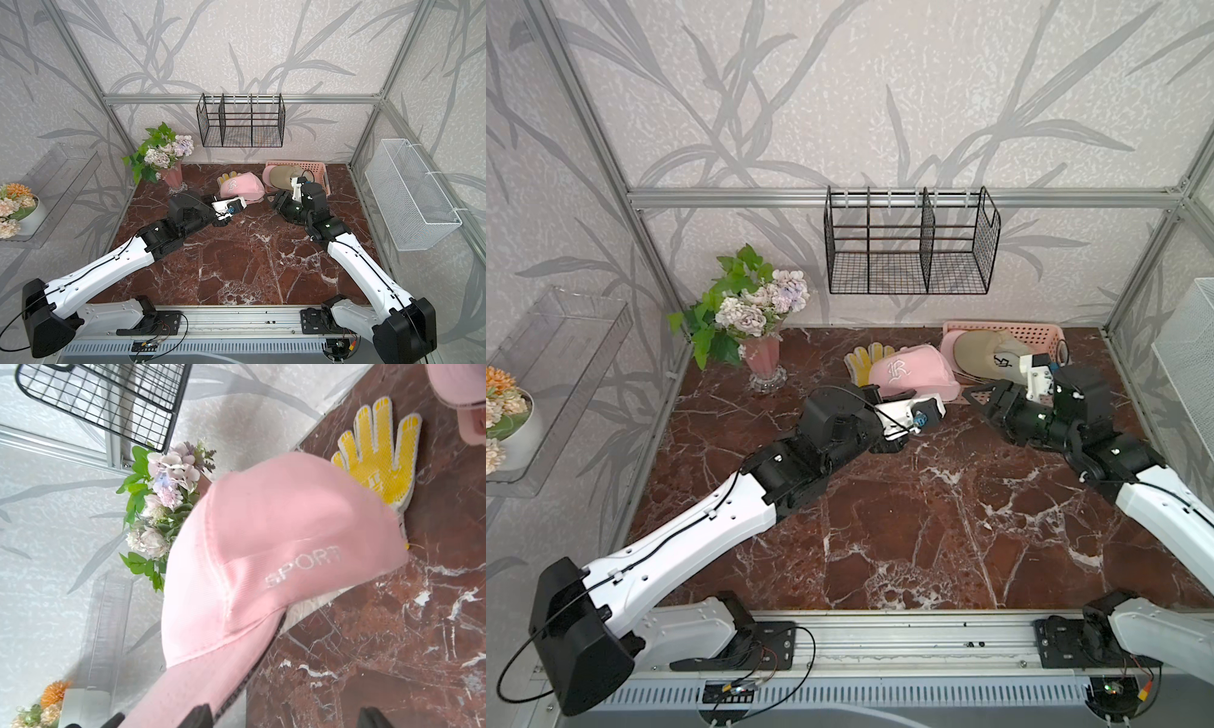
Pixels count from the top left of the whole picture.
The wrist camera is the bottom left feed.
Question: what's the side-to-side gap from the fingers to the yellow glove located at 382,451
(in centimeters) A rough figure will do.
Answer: right 14 centimeters

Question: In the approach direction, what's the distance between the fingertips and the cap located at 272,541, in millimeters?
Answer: 65 millimeters

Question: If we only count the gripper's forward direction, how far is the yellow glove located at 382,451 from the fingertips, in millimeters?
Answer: 353 millimeters

